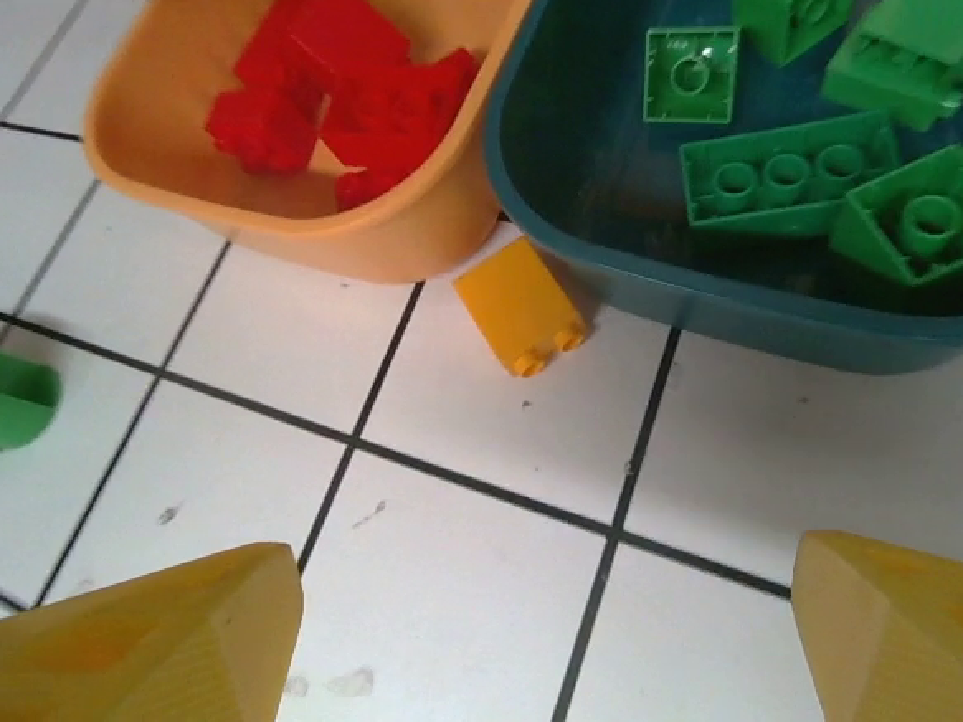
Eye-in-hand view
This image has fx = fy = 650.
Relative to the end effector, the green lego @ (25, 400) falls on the left.
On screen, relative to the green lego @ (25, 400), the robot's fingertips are lower.
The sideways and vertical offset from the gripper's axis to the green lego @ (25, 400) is 21.0 centimetres left and 7.1 centimetres down.
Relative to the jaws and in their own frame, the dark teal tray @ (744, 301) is 4.8 centimetres right, 1.2 centimetres up and 7.0 centimetres forward.
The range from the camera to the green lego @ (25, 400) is 26.6 centimetres.
